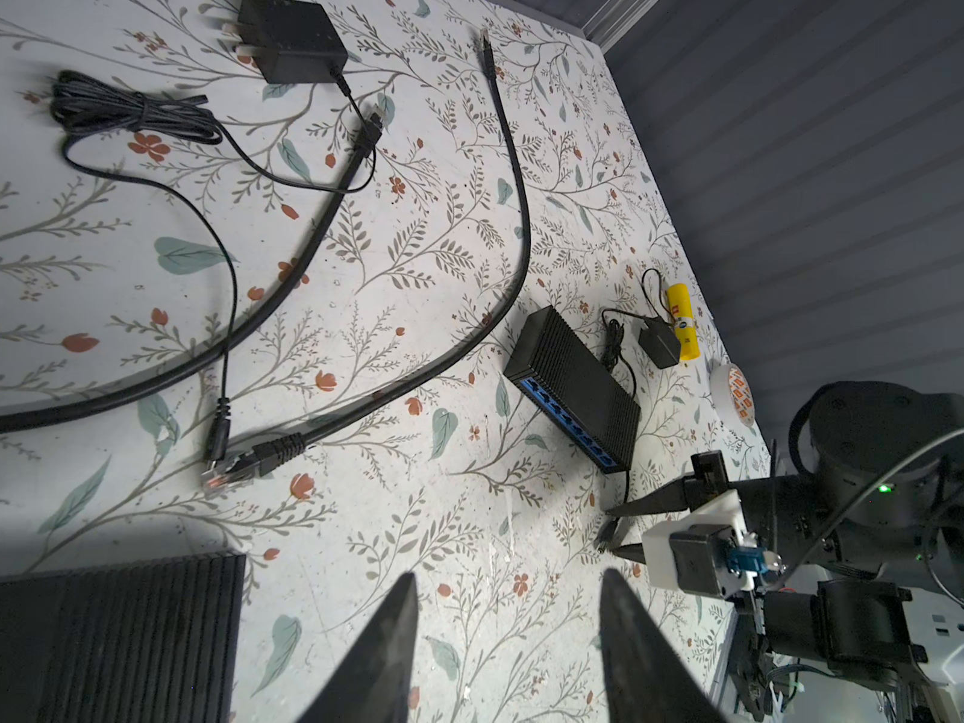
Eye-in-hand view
Q1. If the robot turned its wrist camera as little as possible so that the ribbed black box near column 87, row 625 ended up dead centre, would it turn right or left?
A1. Left.

Q2. If this photo were printed as a transparency, would the Ethernet connector near column 235, row 466 appear on the right or left when viewed face-down?
A2. Right.

